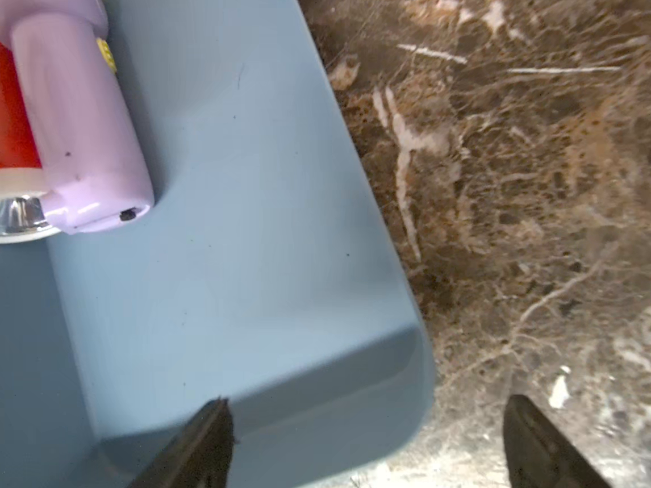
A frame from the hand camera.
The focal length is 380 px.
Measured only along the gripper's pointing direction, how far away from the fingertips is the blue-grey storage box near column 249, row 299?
~7cm
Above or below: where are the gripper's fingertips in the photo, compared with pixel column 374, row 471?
above
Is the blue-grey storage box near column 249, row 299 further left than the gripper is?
yes
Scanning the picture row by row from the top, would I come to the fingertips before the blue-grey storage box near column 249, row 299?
no
